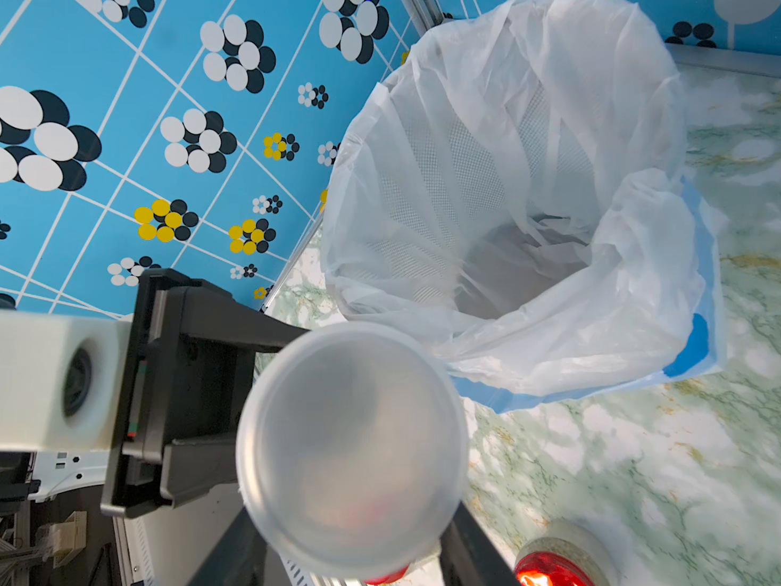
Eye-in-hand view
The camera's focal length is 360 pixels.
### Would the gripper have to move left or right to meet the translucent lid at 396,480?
right

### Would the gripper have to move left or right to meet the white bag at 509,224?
right

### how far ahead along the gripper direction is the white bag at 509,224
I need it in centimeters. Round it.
39 cm

